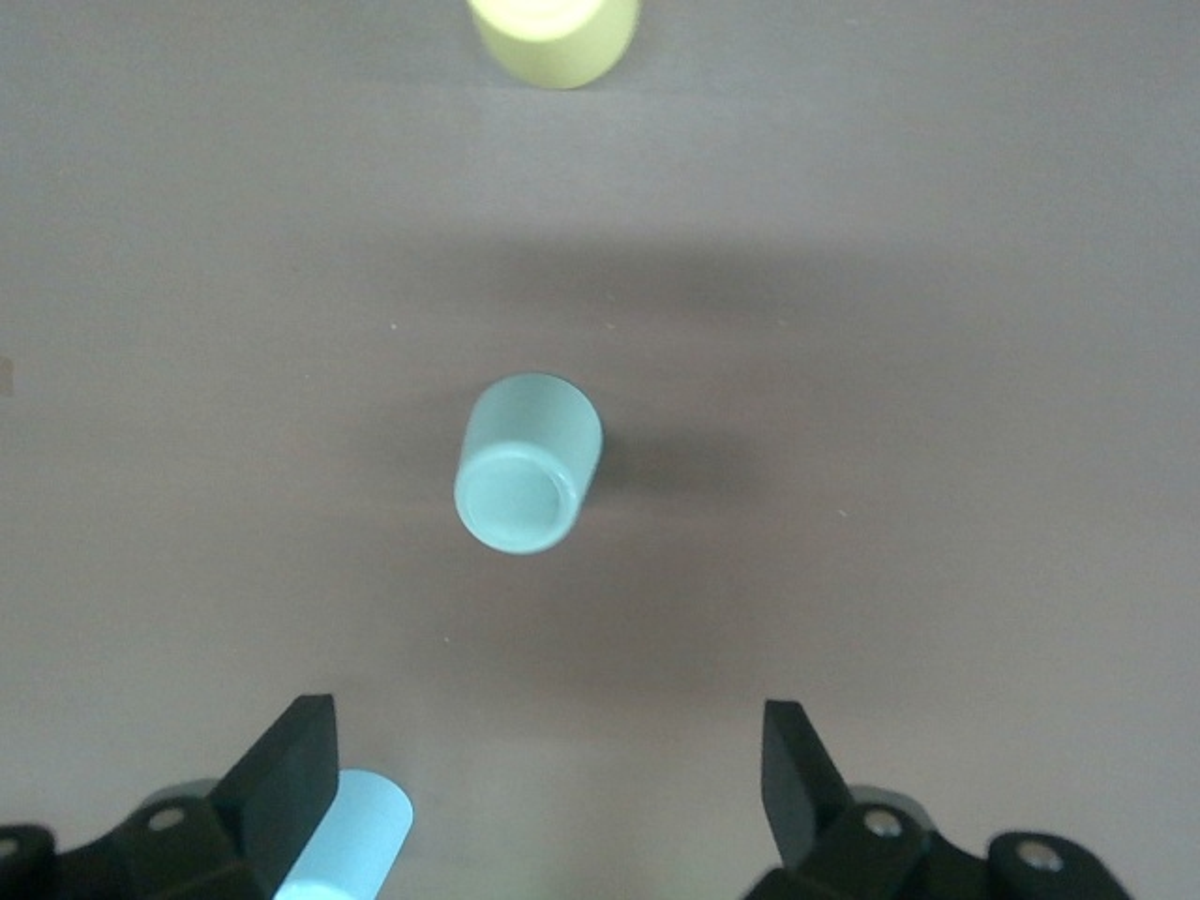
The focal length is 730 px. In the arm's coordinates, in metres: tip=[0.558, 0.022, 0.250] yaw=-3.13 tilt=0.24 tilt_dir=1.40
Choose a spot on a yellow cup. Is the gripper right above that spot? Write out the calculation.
Yellow cup: at (559, 45)
Where the gripper would land: (599, 403)
Error right in the image: about -0.010 m
Error up in the image: about 0.164 m
Image right, in the arm's axes = (cos(yaw), sin(yaw)) = (cos(-3.13), sin(-3.13)) = (-1.000, -0.012)
Image up, in the arm's axes = (-sin(yaw), cos(yaw)) = (0.012, -1.000)
Move = error right * image right + error up * image up = -0.010 * (-1.000, -0.012) + 0.164 * (0.012, -1.000) = (0.012, -0.164) m
Target = tip + move = (0.558, 0.022) + (0.012, -0.164) = (0.570, -0.142) m
Length of the move = sqrt(0.012^2 + (-0.164)^2) = 0.164 m
Lined up (within 0.02 m)? 0.164 >= 0.02, so no
